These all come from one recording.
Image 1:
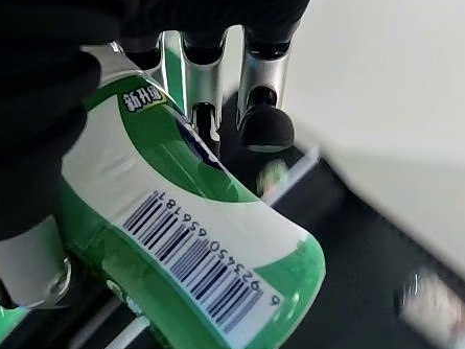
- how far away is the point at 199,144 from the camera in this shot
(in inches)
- 4.0 inches
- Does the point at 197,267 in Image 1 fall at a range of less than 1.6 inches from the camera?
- no
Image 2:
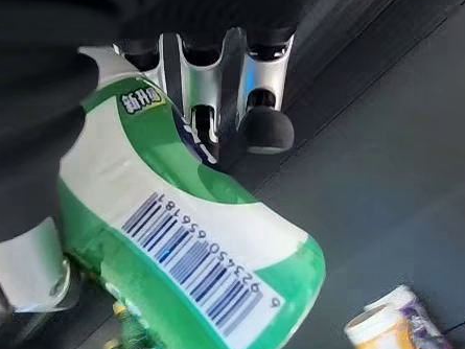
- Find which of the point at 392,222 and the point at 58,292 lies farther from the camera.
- the point at 392,222
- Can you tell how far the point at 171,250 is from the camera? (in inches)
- 3.1 inches
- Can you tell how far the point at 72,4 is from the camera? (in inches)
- 1.9 inches
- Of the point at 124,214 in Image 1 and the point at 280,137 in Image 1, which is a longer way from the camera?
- the point at 280,137 in Image 1
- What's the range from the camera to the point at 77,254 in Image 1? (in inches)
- 3.3 inches
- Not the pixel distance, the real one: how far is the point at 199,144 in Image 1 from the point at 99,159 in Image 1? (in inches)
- 1.2 inches
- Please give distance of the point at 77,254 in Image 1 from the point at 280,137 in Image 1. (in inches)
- 3.1 inches
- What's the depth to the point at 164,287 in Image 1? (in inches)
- 3.2 inches
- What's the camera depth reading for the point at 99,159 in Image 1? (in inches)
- 3.5 inches
